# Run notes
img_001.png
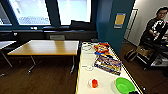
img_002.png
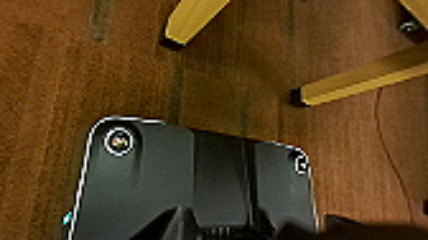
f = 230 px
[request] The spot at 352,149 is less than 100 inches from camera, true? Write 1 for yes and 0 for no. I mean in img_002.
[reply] 1
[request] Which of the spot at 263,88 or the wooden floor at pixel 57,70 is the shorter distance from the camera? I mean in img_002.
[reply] wooden floor at pixel 57,70
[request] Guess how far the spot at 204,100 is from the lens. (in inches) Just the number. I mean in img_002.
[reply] 36.9
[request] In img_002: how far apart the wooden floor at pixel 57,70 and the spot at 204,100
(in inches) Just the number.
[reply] 19.8
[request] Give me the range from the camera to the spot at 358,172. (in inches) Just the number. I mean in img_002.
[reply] 55.3
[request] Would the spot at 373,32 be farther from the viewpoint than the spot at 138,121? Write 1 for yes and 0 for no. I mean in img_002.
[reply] 1
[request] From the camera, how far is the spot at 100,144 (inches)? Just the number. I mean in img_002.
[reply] 17.8
